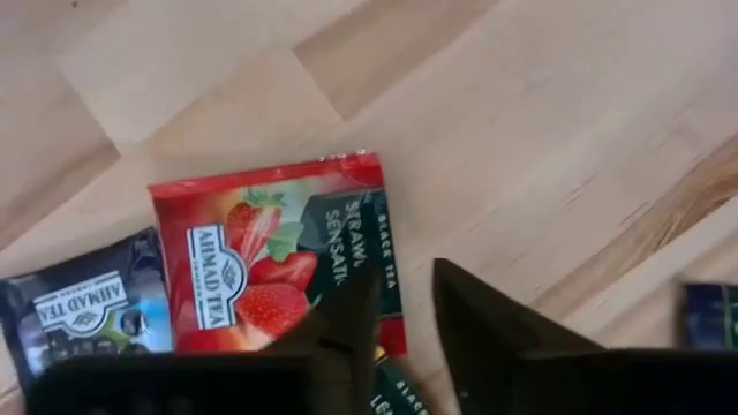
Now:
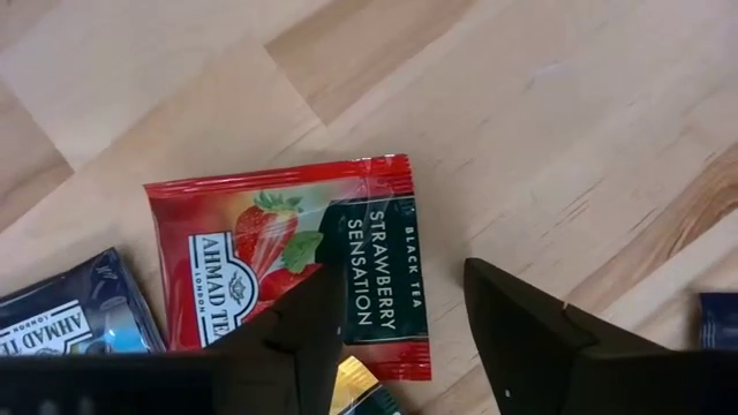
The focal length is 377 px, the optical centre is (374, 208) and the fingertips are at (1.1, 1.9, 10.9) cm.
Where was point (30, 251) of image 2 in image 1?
[79, 226]
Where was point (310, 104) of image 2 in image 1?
[332, 102]
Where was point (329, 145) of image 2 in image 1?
[345, 139]
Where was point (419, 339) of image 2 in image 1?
[394, 317]
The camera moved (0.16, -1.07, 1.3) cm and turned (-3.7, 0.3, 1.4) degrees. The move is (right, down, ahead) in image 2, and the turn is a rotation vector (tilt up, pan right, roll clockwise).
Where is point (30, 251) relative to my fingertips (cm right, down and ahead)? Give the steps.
In image 1: (79, 226)
Lens distortion: small
Without the rotation = (79, 226) rotated by (3.7, -0.3, -1.4) degrees = (77, 209)
Parallax in x = 77 - 30 = 47 px
Pixels from centre = 77 - 374 = -297 px
Depth = (focal length * move right - pixels from centre * move ahead) / parallax = (377 * 0.16 - (-297) * 1.3) / 47 = (60.32 - (-386.1)) / 47 = 446.42 / 47 = 9.5 cm
Right of the camera = (x - centre x) * depth / focal length = (30 - 374) * 9.5 / 377 = -8.7 cm
Down from the camera = (y - centre y) * depth / focal length = (251 - 208) * 9.5 / 377 = 1.1 cm
Offset = (right, down, depth) - fingertips = (-8.7, 1.1, 9.5) - (1.1, 1.9, 10.9) = (-9.8, -0.8, -1.4) cm
Between the fingers? no
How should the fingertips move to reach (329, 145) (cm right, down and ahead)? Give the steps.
In image 1: (345, 139)
Lens distortion: small
Without the rotation = (345, 139) rotated by (3.7, -0.3, -1.4) degrees = (341, 114)
Parallax in y = 114 - 145 = -31 px
Pixels from centre = 114 - 208 = -94 px
Depth = (focal length * move down - pixels from centre * move ahead) / parallax = (377 * (-1.07) - (-94) * 1.3) / (-31) = (-403.39 - (-122.2)) / (-31) = -281.19 / (-31) = 9.1 cm
Right of the camera = (x - centre x) * depth / focal length = (329 - 374) * 9.1 / 377 = -1.1 cm
Down from the camera = (y - centre y) * depth / focal length = (145 - 208) * 9.1 / 377 = -1.5 cm
Offset = (right, down, depth) - fingertips = (-1.1, -1.5, 9.1) - (1.1, 1.9, 10.9) = (-2.2, -3.4, -1.8) cm
Between the fingers? no
